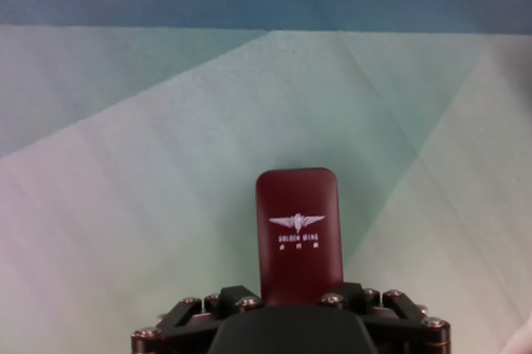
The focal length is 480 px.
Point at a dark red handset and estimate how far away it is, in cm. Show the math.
Position in the image: (297, 202)
Endpoints: (258, 239), (339, 234)
Apparent size = √((339 - 258)² + (239 - 234)²) = 81 px
Real size ≈ 4.7 cm
Depth = focal length · real size / apparent size = 480 · 4.7 / 81 = 27.9 cm
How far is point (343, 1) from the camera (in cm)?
29.3
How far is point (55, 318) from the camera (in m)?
0.308
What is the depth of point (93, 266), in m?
0.305
